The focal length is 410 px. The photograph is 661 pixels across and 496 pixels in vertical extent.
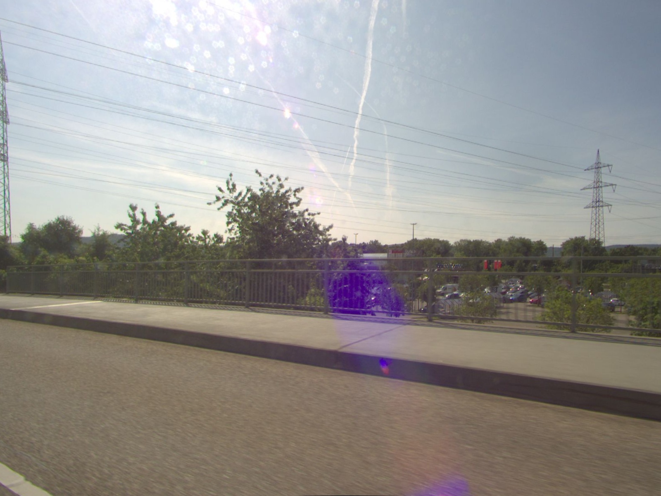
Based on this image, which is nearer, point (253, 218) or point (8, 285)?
point (253, 218)

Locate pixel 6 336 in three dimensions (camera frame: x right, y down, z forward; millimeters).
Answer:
(-6734, 1764, 8635)

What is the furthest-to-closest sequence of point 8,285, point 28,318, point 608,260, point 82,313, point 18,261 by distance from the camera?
point 18,261
point 8,285
point 28,318
point 82,313
point 608,260

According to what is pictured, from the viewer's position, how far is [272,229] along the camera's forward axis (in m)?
17.6

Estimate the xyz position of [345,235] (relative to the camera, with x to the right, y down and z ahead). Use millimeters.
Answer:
(729, -610, 20828)

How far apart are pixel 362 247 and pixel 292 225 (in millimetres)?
4020

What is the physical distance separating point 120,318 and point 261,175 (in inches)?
542

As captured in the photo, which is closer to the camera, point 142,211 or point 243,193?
point 243,193

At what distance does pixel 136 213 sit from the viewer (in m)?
23.2

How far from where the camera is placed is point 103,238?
23432 mm

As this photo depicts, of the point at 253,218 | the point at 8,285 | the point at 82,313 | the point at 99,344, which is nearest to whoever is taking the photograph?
the point at 99,344

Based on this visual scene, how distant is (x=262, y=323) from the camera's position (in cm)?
814

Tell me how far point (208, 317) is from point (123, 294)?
6.65 metres

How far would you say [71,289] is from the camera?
52.3ft

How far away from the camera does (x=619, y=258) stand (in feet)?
20.5

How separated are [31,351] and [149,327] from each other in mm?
1821

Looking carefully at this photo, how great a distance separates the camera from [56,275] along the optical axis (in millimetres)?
16578

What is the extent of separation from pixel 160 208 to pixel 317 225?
25.9ft

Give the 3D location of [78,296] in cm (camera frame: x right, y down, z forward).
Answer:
(-951, 177, 1559)

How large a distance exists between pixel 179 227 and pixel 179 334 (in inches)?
592

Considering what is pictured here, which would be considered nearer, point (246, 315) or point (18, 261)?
point (246, 315)

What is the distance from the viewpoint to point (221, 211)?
23126 mm

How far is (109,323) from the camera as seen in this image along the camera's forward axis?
874cm
